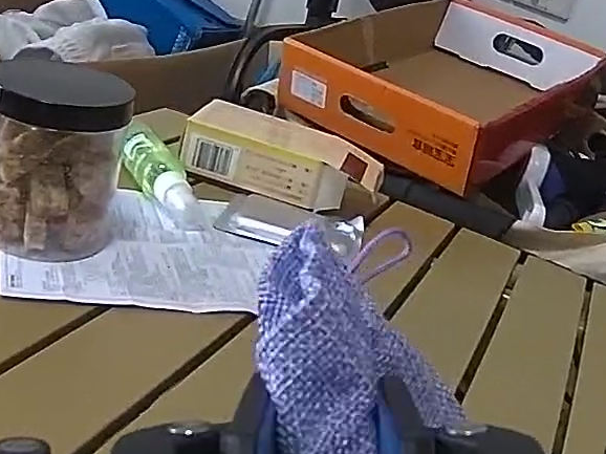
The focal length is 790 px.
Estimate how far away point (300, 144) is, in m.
0.594
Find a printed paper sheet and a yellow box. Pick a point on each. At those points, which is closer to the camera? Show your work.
Printed paper sheet: at (134, 260), depth ≈ 44.4 cm
Yellow box: at (267, 159), depth ≈ 57.3 cm
Compare the depths: 44.4 < 57.3
Answer: printed paper sheet
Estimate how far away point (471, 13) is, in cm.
97.3
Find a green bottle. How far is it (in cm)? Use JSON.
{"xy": [151, 155], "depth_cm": 53.3}
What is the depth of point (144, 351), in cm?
36.9
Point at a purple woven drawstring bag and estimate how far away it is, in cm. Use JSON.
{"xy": [336, 341], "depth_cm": 13.1}
